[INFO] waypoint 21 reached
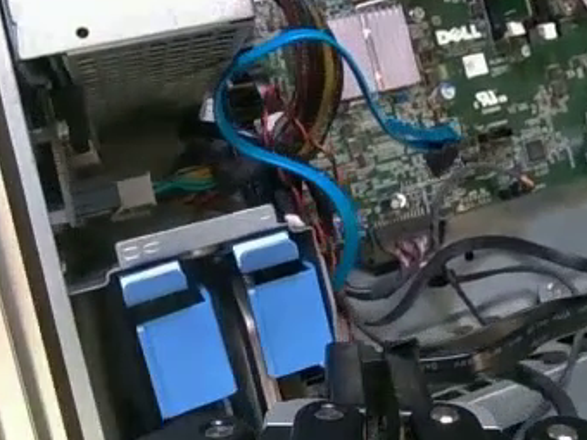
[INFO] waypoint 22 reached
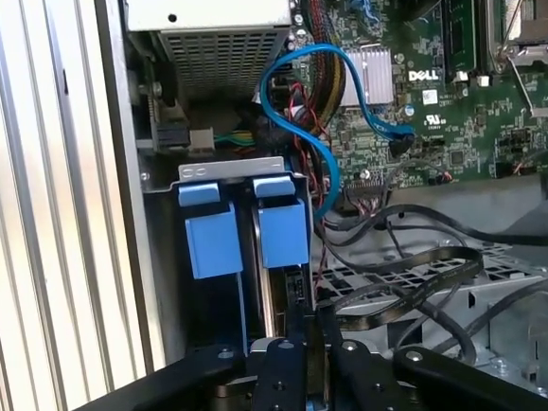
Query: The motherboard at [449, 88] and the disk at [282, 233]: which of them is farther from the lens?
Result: motherboard
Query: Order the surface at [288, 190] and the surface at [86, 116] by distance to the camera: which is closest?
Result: surface at [288, 190]
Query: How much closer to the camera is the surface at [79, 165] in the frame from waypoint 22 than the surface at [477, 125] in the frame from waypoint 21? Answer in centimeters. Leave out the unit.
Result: 5.7
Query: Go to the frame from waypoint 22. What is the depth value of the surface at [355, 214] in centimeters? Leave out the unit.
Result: 30.8
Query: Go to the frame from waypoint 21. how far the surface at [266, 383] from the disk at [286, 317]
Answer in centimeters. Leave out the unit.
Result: 2.0
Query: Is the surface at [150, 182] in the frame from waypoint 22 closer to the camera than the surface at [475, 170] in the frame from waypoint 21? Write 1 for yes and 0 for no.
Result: 1
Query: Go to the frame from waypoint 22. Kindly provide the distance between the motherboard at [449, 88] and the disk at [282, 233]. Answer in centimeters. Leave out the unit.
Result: 23.4
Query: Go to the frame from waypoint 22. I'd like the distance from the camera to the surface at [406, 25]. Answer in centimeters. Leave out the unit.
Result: 30.1
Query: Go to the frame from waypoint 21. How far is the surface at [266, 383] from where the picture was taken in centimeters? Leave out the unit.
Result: 19.8
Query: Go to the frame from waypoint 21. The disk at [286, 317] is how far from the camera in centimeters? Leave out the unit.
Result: 19.3
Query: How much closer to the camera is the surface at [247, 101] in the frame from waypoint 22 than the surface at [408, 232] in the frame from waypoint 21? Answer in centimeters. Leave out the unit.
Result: 8.3
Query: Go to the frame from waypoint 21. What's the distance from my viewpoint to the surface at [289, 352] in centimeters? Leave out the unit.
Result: 19.3
